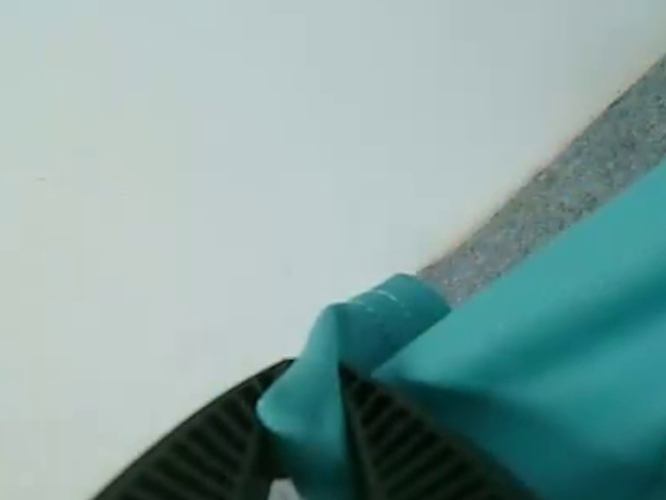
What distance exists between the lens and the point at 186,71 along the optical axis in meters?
0.352

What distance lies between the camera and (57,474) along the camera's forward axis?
51.1 centimetres

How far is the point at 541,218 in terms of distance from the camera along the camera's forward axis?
36.7 cm

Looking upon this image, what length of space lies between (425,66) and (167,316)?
0.210m

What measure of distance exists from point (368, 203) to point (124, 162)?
0.130 m

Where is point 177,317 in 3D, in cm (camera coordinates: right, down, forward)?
(-9.3, 4.1, 44.5)

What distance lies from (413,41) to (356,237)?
4.58 inches

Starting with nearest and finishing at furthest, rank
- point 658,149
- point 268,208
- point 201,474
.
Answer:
point 201,474
point 658,149
point 268,208

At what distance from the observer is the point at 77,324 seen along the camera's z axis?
0.437 m

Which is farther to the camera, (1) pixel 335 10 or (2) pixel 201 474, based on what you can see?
(1) pixel 335 10

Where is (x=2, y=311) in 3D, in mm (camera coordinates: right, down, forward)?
(-186, 34, 422)

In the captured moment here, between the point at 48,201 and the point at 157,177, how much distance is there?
5.7cm

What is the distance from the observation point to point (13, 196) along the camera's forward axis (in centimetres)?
37.9

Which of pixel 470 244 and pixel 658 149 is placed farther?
pixel 470 244

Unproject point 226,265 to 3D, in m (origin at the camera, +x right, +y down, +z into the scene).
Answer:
(-0.062, 0.009, 0.427)

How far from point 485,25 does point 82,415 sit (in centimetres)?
34.2

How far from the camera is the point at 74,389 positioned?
1.529 feet

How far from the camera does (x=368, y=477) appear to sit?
10.0cm

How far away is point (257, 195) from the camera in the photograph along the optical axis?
40.1 cm

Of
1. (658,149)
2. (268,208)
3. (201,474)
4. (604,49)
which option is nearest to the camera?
(201,474)

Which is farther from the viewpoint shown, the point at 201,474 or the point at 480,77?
the point at 480,77

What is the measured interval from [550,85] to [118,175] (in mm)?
227

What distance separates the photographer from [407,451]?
10.4 centimetres
